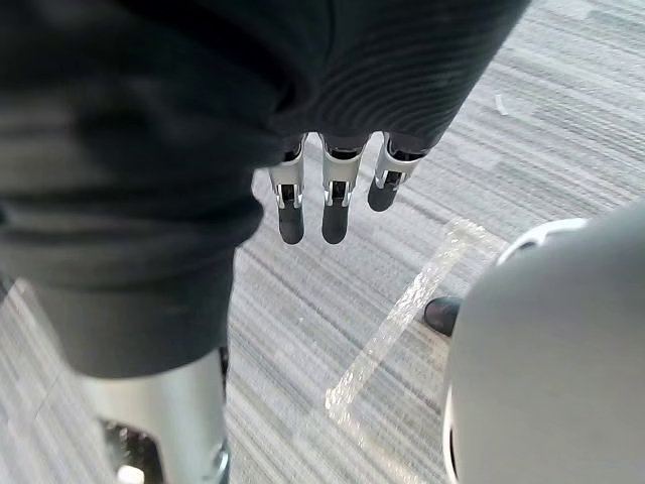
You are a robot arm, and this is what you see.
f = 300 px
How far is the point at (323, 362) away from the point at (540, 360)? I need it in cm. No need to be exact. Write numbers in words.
forty-eight centimetres
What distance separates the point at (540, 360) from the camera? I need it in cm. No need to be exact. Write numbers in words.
thirteen centimetres
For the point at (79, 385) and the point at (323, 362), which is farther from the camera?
the point at (79, 385)
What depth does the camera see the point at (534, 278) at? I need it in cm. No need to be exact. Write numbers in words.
fifteen centimetres
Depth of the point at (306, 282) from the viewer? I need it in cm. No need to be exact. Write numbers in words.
sixty-two centimetres
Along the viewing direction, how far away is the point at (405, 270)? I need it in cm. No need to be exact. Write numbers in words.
fifty-five centimetres
